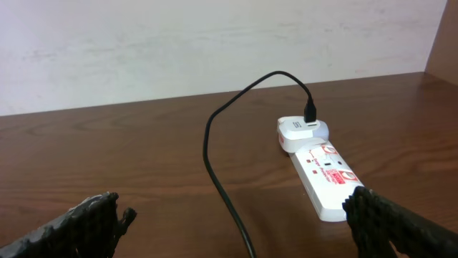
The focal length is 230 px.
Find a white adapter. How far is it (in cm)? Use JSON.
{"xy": [330, 179], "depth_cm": 29.2}
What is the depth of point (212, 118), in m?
0.503
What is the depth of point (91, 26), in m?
0.522
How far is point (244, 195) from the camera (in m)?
0.315
